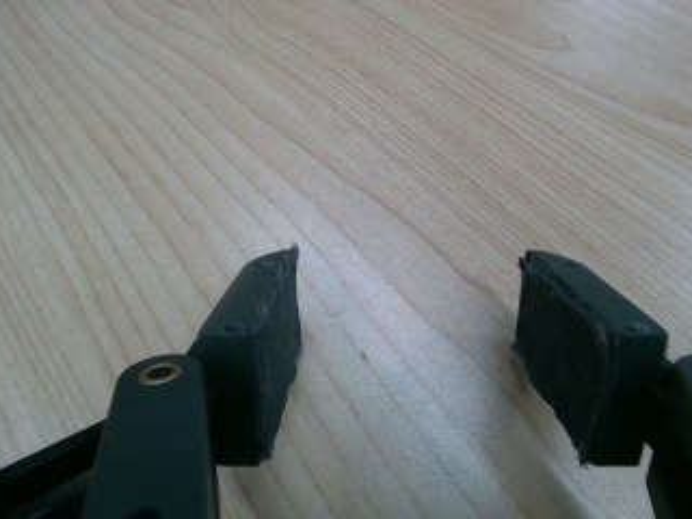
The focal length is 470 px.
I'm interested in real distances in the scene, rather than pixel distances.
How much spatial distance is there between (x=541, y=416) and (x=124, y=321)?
0.320 ft

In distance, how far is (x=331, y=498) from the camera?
0.303 ft

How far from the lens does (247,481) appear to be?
95 millimetres

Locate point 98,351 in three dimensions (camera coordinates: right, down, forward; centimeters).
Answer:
(-5.7, 2.1, 11.1)

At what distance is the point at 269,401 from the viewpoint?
0.237 ft

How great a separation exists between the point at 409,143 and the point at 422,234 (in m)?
0.033

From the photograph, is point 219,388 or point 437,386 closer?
point 219,388

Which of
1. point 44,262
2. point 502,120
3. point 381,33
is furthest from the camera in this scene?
point 381,33

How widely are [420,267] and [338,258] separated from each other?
0.069 feet

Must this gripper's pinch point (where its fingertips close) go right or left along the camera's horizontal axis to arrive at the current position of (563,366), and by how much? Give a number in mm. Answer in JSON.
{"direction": "right", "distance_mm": 20}

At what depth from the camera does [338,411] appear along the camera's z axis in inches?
3.97

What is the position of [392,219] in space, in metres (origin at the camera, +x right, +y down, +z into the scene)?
(0.013, -0.011, 0.126)

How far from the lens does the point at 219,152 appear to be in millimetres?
141

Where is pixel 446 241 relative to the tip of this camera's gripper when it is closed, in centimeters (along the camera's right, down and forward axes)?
(1.1, -1.1, 1.0)

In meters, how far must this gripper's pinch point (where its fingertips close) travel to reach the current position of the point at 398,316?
0.008

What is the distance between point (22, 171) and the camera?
0.141 metres

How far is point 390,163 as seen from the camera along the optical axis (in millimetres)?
136

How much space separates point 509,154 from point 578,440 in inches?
3.52

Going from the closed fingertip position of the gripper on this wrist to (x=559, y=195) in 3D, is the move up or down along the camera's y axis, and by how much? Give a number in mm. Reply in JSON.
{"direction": "up", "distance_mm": 24}

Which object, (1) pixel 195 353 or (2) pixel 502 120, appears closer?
(1) pixel 195 353

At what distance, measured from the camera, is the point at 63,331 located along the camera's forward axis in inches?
4.48

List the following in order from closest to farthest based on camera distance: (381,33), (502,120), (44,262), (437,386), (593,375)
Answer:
(593,375) < (437,386) < (44,262) < (502,120) < (381,33)

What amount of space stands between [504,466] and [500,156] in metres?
0.085

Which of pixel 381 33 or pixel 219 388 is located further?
pixel 381 33

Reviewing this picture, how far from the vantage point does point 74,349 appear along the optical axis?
111 millimetres

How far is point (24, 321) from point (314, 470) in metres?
0.078

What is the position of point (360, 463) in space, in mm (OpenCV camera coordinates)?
(3, 42, 95)
